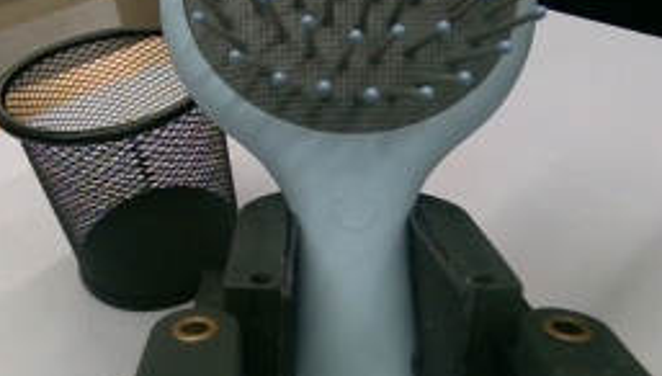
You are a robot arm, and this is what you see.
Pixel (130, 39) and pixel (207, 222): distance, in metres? 0.090
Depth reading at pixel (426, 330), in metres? 0.078
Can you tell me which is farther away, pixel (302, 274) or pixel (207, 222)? pixel (207, 222)
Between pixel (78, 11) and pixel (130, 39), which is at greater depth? pixel (78, 11)
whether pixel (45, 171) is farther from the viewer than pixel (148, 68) Nope
